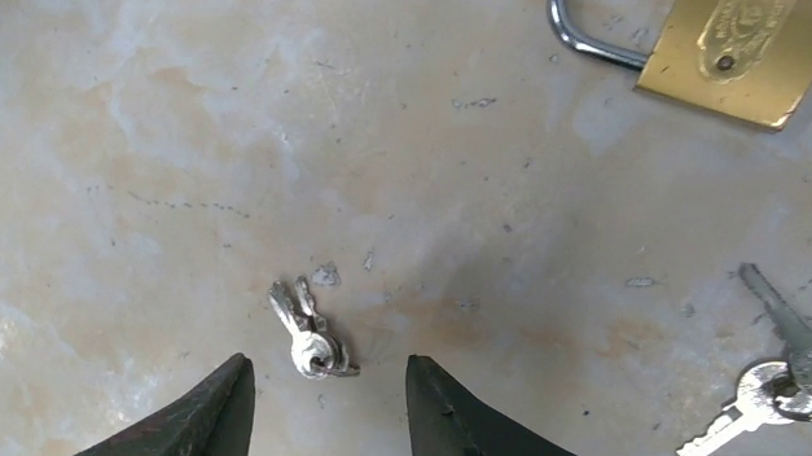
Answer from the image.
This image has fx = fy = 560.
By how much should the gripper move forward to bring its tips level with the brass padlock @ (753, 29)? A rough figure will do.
That'd be 0.03 meters.

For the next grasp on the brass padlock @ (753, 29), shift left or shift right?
Pretty sure it's right.

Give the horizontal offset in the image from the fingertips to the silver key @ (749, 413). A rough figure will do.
Around 0.10 meters to the right.

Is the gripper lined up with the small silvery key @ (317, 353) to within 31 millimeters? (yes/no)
yes

